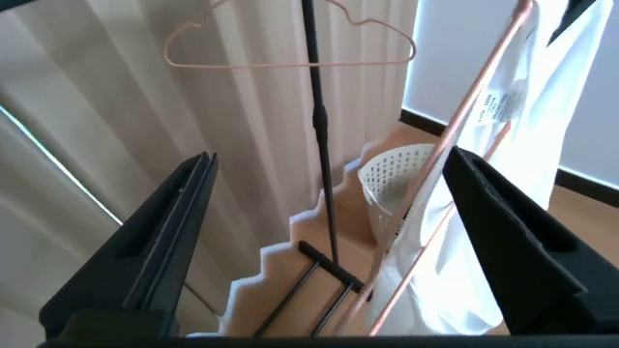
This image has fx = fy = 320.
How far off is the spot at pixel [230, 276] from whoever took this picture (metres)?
1.279 metres
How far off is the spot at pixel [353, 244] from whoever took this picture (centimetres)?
137.5 centimetres
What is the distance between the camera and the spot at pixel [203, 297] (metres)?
1.080 metres
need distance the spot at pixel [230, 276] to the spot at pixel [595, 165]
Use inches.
63.9 inches
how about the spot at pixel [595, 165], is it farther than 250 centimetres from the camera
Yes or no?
no
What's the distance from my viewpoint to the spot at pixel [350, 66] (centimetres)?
117.7 centimetres
